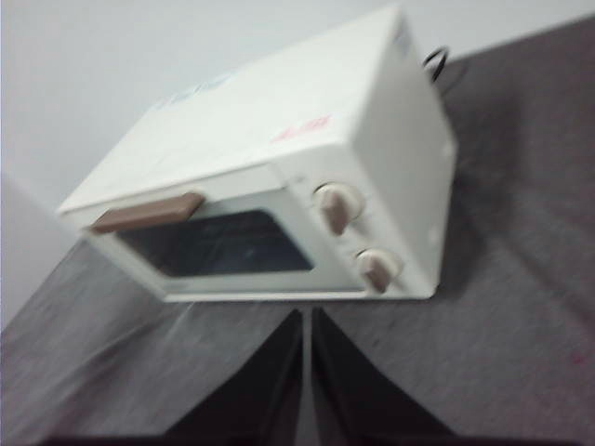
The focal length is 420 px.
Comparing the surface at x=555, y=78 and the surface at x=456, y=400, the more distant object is the surface at x=555, y=78.
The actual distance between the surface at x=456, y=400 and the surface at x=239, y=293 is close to 25.9cm.
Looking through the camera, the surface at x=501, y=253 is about 38.5cm away.
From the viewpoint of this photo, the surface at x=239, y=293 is 48.6cm away.
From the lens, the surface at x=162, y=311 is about 58.8cm away.
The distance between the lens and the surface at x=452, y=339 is 35.1cm.
